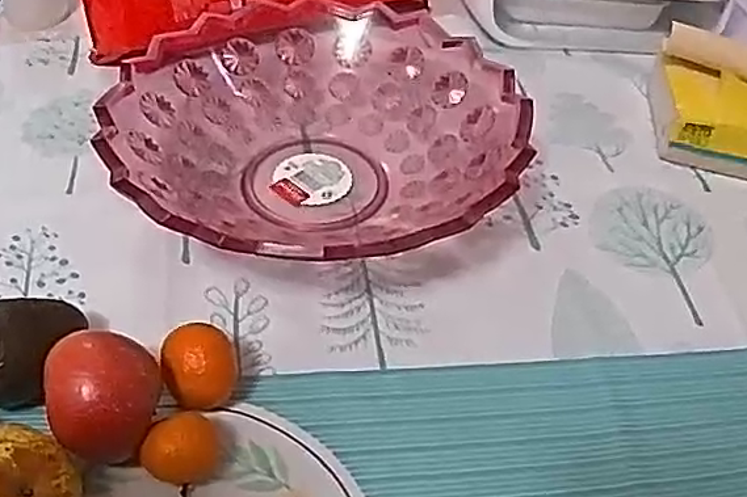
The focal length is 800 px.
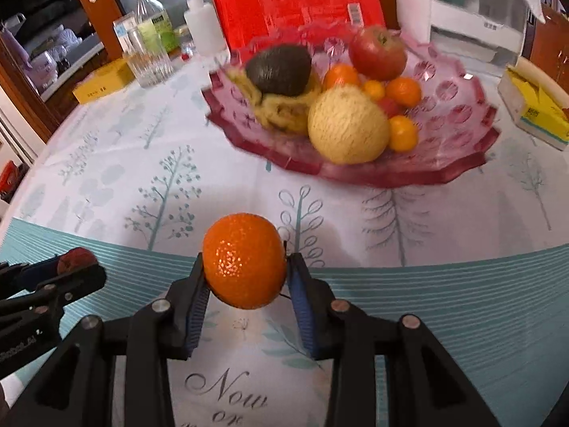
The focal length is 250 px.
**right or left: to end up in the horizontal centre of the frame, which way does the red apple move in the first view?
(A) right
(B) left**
A

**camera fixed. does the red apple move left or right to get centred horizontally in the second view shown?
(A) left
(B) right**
A

